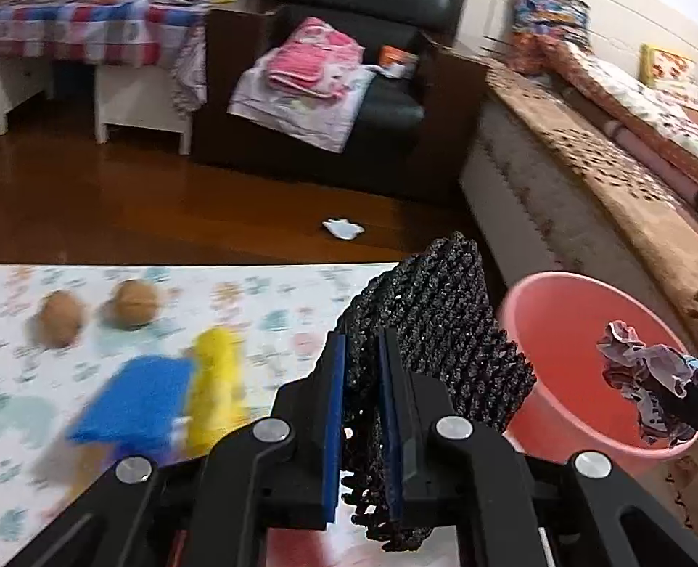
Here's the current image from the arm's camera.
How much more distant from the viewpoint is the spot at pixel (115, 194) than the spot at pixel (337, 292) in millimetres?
roughly 871 mm

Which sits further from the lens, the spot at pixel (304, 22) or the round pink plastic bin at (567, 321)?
the spot at pixel (304, 22)

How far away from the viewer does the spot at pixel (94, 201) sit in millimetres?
roughly 1204 mm

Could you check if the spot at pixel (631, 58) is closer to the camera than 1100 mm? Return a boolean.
false

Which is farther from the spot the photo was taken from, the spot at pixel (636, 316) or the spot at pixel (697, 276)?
the spot at pixel (697, 276)

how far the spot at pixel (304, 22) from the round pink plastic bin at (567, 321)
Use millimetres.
roughly 1433 mm

